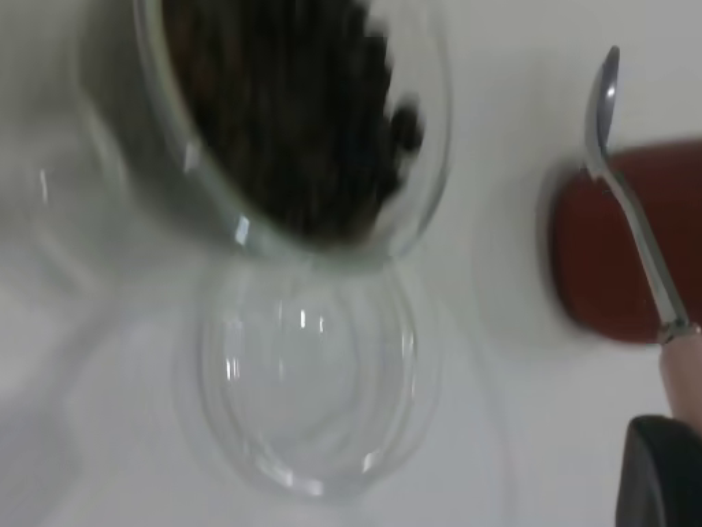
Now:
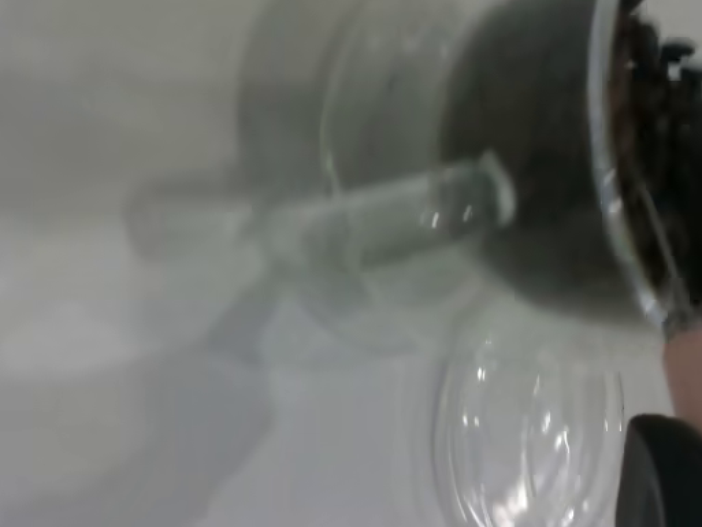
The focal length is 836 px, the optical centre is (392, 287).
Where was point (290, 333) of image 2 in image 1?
[15, 321]
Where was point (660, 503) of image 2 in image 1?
on the gripper
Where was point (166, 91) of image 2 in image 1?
out of view
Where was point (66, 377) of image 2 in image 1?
out of view
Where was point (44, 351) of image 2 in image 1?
out of view
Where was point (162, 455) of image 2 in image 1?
out of view
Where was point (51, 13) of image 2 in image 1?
out of view
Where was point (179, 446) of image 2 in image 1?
out of view
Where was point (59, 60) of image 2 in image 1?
out of view
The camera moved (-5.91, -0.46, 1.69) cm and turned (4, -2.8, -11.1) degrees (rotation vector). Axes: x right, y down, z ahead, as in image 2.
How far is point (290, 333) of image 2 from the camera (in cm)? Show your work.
In image 1: (15, 321)
Lens distortion: small
Without the rotation = (15, 321) rotated by (-4, 2.8, 11.1) degrees = (57, 310)
Disparity in x = 57 - 290 = -233 px
Pixels from centre = 57 - 392 = -335 px
Depth = (focal length * move right - pixels from centre * move ahead) / disparity = (836 * (-5.91) - (-335) * 1.69) / (-233) = (-4940.76 - (-566.15)) / (-233) = -4374.61 / (-233) = 18.8 cm
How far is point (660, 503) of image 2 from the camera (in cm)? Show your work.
In image 1: it moves with the camera, so can't triangulate
Estimated depth ≈ 9.7 cm
